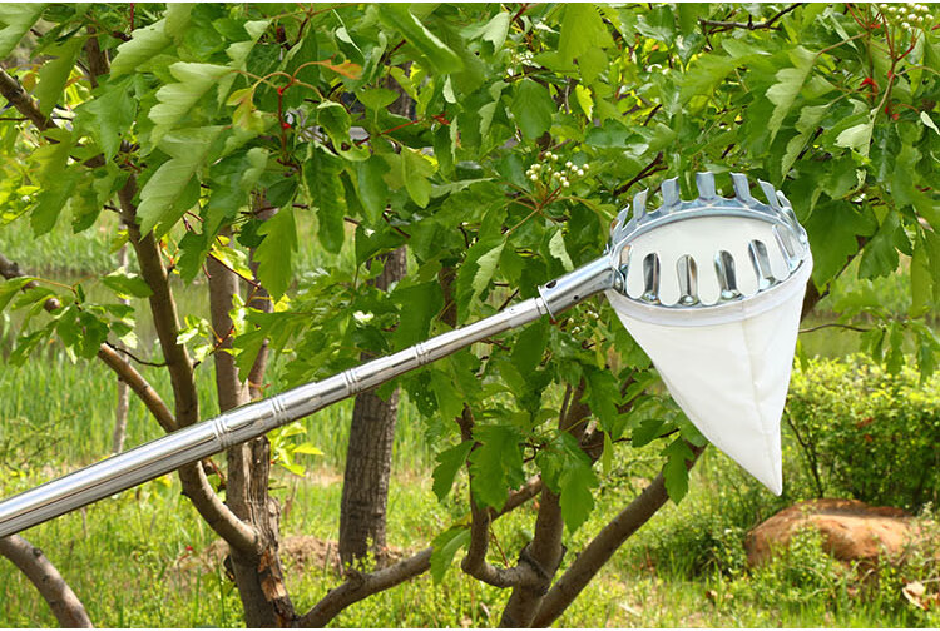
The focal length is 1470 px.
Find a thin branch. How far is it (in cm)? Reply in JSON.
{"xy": [604, 547], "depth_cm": 271.9}
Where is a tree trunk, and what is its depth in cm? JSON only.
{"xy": [370, 436], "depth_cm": 390.3}
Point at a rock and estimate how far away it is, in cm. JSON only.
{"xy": [836, 530], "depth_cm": 410.3}
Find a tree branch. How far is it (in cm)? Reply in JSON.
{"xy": [397, 571], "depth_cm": 285.9}
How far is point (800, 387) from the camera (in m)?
4.476
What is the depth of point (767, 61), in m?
1.898
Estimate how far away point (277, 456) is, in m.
3.192
